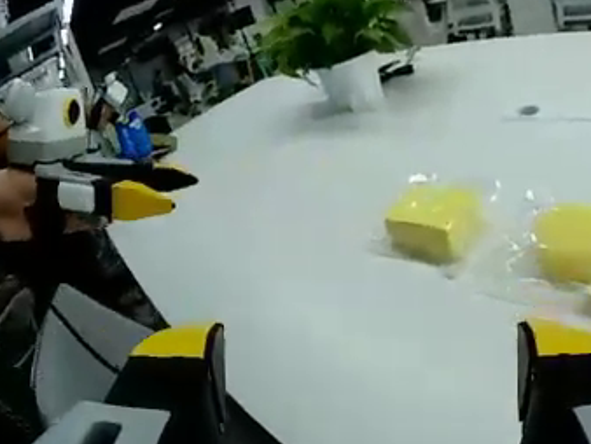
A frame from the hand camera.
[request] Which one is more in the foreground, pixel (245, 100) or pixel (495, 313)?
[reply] Pixel (495, 313)
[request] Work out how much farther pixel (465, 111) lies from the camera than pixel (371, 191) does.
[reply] 83 millimeters
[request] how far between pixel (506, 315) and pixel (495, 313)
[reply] 10 millimeters
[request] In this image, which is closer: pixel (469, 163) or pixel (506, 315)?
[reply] Pixel (506, 315)
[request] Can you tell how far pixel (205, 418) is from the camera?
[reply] 79 millimeters
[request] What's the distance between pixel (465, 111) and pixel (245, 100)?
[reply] 1253 millimeters
